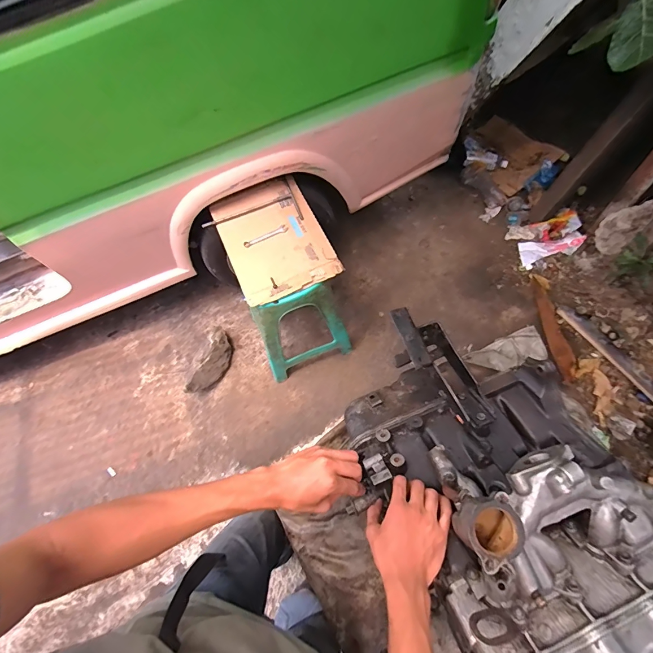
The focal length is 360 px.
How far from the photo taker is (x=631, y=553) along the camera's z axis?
427mm

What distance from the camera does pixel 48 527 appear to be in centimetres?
35.0

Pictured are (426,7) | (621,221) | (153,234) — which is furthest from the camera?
(621,221)

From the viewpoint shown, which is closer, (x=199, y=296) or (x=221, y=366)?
(x=221, y=366)

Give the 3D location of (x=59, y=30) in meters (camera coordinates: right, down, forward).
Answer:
(-0.489, -0.541, 0.664)

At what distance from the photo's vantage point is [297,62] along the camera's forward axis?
879 mm

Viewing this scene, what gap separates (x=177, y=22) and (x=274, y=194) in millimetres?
465

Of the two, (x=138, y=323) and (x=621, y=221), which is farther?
(x=138, y=323)

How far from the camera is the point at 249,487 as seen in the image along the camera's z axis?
0.446 m

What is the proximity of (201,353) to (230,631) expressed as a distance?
1.050m

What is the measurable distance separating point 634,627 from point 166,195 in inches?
47.72

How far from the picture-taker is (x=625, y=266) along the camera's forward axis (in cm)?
117.9

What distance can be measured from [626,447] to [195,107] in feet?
5.253

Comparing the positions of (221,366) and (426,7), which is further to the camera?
(221,366)

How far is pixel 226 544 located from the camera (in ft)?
2.110

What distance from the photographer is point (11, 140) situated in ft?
2.610

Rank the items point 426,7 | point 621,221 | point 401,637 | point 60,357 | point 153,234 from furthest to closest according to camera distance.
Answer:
point 60,357
point 621,221
point 153,234
point 426,7
point 401,637

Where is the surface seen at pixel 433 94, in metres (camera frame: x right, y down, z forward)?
(0.308, -0.669, 1.047)

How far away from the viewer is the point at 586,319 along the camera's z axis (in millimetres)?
1291

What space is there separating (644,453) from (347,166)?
1.304 m

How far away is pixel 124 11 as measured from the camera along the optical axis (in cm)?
67.0

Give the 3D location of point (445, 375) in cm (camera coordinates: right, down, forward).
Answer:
(23.4, 9.7, 71.2)

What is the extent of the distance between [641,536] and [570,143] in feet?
5.475
